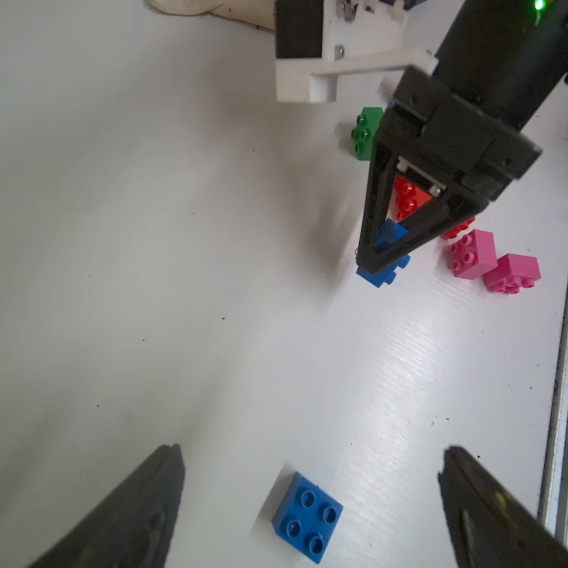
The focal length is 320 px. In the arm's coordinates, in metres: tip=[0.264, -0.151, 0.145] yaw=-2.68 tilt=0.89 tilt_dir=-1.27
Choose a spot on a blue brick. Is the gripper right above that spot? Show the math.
Blue brick: pixel (308, 513)
Where the gripper would land: (272, 442)
Gap right in the picture: about 0.023 m
Gap up in the picture: about -0.037 m
Picture right, in the arm's axes = (cos(yaw), sin(yaw)) = (cos(-2.68), sin(-2.68)) = (-0.895, -0.445)
Picture up, in the arm's axes = (-sin(yaw), cos(yaw)) = (0.445, -0.895)
Move = gap right * picture right + gap up * picture up = 0.023 * (-0.895, -0.445) + (-0.037) * (0.445, -0.895) = (-0.037, 0.023) m
New position = tip + move = (0.264, -0.151) + (-0.037, 0.023) = (0.227, -0.128) m
Length of the move = sqrt((-0.037)^2 + 0.023^2) = 0.044 m
Lined up (within 0.02 m)? 0.044 >= 0.02, so no
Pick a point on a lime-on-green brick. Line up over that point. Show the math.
Lime-on-green brick: pixel (359, 137)
Where the gripper would land: (272, 442)
Gap right in the picture: about 0.069 m
Gap up in the picture: about 0.248 m
Picture right, in the arm's axes = (cos(yaw), sin(yaw)) = (cos(-2.68), sin(-2.68)) = (-0.895, -0.445)
Picture up, in the arm's axes = (-sin(yaw), cos(yaw)) = (0.445, -0.895)
Move = gap right * picture right + gap up * picture up = 0.069 * (-0.895, -0.445) + 0.248 * (0.445, -0.895) = (0.049, -0.253) m
New position = tip + move = (0.264, -0.151) + (0.049, -0.253) = (0.313, -0.404) m
Length of the move = sqrt(0.049^2 + (-0.253)^2) = 0.258 m
Lined up before moving (within 0.02 m)? 0.258 >= 0.02, so no
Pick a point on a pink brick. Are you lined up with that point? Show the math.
Pink brick: pixel (472, 253)
Where the gripper would land: (272, 442)
Gap right in the picture: about 0.165 m
Gap up in the picture: about 0.139 m
Picture right, in the arm's axes = (cos(yaw), sin(yaw)) = (cos(-2.68), sin(-2.68)) = (-0.895, -0.445)
Picture up, in the arm's axes = (-sin(yaw), cos(yaw)) = (0.445, -0.895)
Move = gap right * picture right + gap up * picture up = 0.165 * (-0.895, -0.445) + 0.139 * (0.445, -0.895) = (-0.086, -0.198) m
New position = tip + move = (0.264, -0.151) + (-0.086, -0.198) = (0.178, -0.349) m
Length of the move = sqrt((-0.086)^2 + (-0.198)^2) = 0.216 m
Lined up (within 0.02 m)? 0.216 >= 0.02, so no
